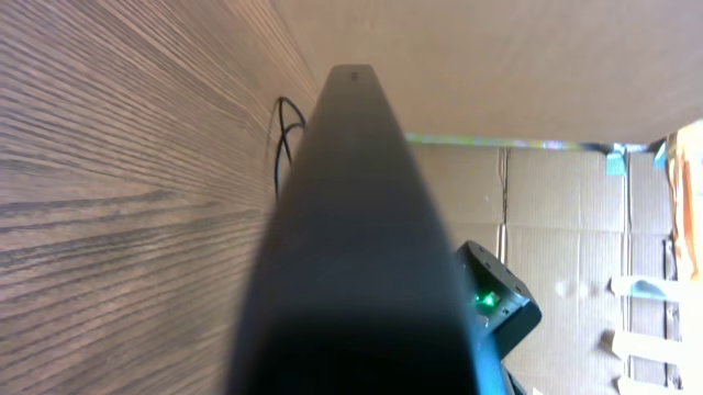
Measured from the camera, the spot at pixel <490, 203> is 99.0 centimeters away.
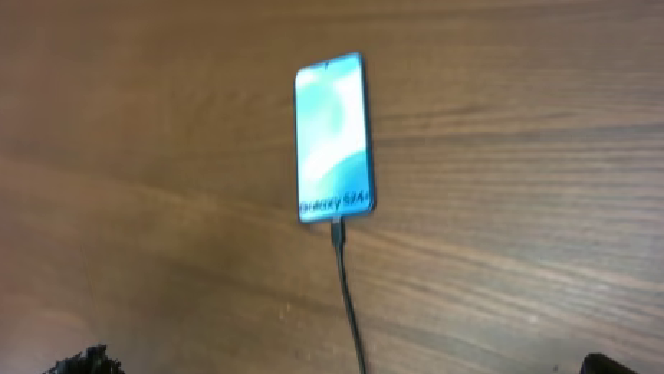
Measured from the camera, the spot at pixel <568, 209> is 34.0 centimeters away.
